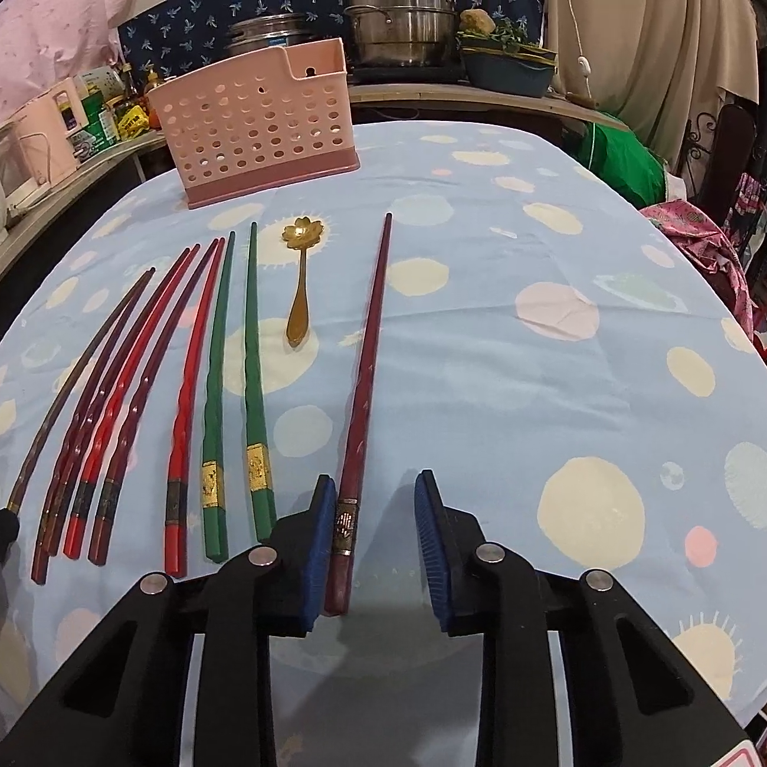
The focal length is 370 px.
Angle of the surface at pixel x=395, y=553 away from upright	90°
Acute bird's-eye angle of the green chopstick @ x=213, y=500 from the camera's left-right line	79°
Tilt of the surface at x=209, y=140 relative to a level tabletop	89°
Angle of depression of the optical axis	53°
